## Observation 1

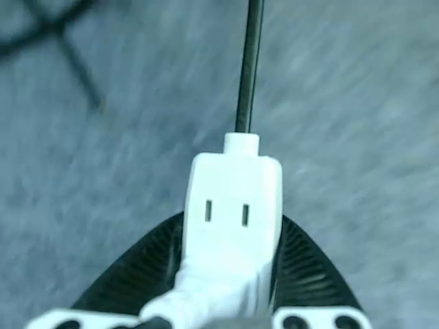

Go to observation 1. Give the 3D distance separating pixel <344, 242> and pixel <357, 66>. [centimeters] My estimate is 8 centimetres.
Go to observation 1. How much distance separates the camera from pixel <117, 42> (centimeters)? Approximately 14 centimetres.
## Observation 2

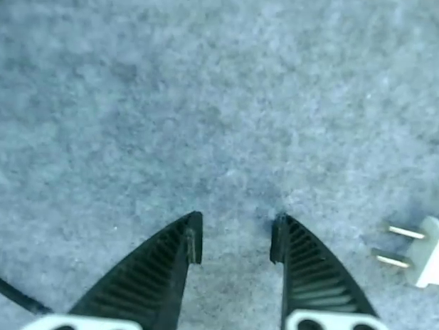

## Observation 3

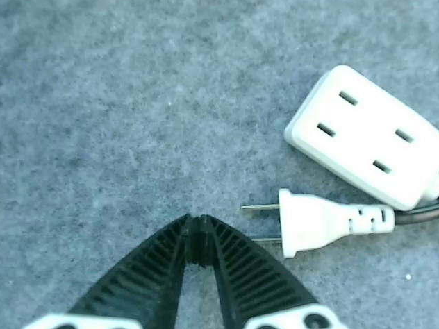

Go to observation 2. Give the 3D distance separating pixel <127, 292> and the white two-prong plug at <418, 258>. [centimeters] They're about 10 centimetres apart.
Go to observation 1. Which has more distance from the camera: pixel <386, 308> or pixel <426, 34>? That would be pixel <386, 308>.
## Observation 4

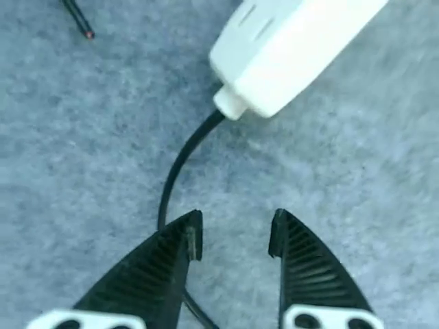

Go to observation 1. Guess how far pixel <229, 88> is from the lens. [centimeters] The depth is 14 centimetres.
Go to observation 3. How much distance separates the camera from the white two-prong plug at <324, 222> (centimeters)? That's 11 centimetres.
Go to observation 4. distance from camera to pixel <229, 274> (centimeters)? About 14 centimetres from the camera.
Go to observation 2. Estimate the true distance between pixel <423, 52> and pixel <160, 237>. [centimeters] My estimate is 10 centimetres.
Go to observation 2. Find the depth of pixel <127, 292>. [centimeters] I'd say 8 centimetres.
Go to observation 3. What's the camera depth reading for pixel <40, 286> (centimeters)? Maybe 13 centimetres.
